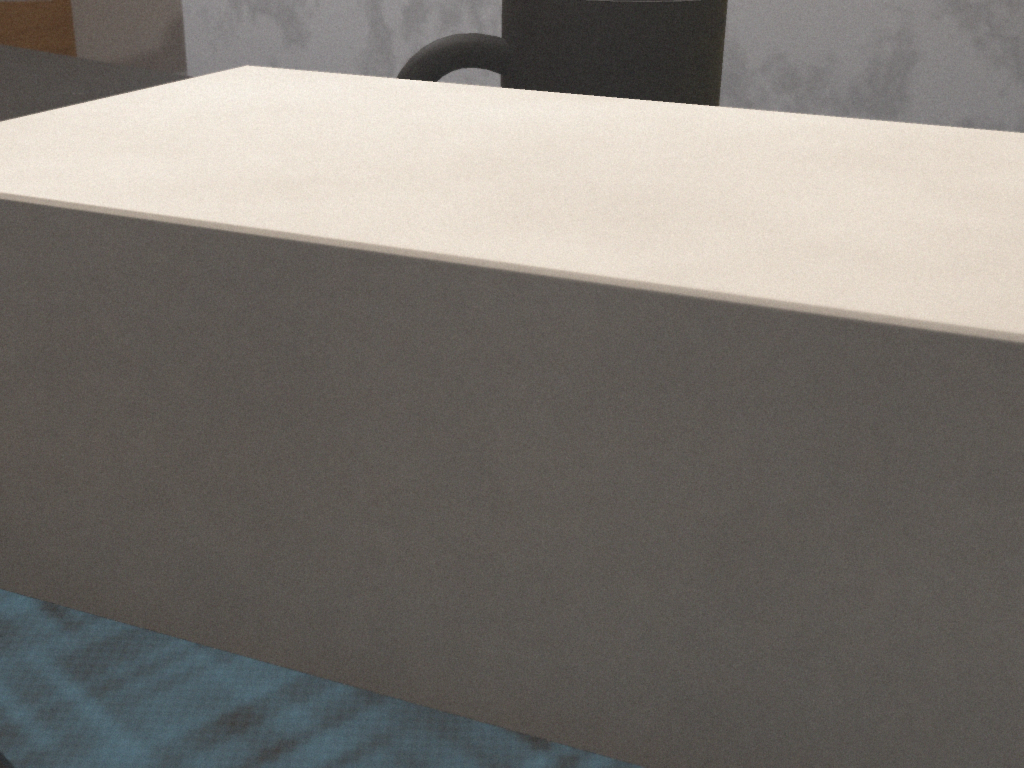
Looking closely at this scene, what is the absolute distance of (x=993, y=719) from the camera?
0.547 ft

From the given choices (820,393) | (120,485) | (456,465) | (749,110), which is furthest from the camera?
(749,110)

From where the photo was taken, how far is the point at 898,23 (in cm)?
72.9

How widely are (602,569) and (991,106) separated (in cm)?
61.7

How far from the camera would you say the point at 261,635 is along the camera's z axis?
213 millimetres

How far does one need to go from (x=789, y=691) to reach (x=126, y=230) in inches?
4.76

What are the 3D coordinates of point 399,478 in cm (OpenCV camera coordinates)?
(-1.7, 1.4, 19.0)

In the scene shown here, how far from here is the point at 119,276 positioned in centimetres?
19.7

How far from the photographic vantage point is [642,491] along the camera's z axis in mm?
175

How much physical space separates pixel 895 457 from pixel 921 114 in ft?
2.07

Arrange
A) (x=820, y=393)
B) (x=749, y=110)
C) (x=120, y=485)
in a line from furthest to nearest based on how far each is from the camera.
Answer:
(x=749, y=110) > (x=120, y=485) > (x=820, y=393)

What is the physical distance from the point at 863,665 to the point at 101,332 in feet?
0.42

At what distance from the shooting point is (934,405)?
0.15 meters

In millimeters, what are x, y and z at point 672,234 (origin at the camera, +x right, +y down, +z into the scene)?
(24, -22, 186)

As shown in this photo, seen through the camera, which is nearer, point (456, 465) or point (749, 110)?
point (456, 465)

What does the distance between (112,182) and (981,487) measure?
0.14 meters

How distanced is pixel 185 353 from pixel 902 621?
0.375ft

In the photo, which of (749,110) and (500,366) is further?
(749,110)

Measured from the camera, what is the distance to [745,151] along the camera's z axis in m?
0.24

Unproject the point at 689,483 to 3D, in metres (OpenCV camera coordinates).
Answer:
(0.024, 0.014, 0.172)

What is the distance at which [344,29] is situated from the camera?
996 millimetres

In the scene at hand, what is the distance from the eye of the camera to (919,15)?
72.0cm
